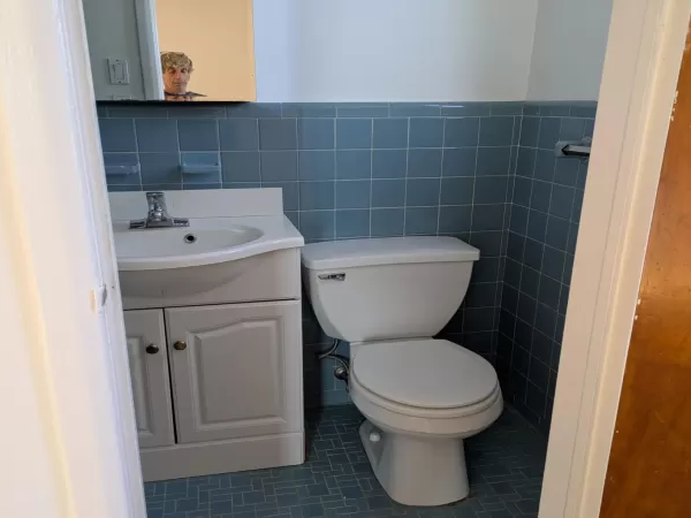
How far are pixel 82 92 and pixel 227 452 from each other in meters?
1.36

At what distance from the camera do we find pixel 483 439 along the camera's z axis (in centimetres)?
190

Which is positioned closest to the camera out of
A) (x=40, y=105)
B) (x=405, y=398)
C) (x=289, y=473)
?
(x=40, y=105)

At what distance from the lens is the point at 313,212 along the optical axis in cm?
179

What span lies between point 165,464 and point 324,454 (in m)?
0.52

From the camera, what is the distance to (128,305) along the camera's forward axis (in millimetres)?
1400

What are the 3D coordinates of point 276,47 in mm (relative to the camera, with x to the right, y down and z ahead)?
(-215, -661, 1623)

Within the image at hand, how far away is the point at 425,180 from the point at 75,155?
145 cm

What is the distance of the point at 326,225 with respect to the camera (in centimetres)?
182

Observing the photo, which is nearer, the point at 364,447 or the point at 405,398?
the point at 405,398

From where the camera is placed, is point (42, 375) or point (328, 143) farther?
point (328, 143)

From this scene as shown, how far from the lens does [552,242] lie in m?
1.75

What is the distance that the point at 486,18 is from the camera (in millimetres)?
1739

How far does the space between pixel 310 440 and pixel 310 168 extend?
95 centimetres

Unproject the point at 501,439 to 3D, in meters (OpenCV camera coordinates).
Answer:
(0.56, 0.65, 1.90)

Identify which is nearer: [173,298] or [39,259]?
[39,259]

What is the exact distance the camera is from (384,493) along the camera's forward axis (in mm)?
1618

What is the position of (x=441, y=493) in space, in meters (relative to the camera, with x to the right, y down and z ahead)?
(0.29, 0.70, 1.58)

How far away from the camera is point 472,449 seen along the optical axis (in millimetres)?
1847

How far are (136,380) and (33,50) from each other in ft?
3.93

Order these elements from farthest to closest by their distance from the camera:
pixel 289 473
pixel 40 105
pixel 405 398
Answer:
pixel 289 473 > pixel 405 398 > pixel 40 105

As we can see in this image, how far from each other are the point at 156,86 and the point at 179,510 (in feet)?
4.15

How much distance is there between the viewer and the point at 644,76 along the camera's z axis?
1.98 ft
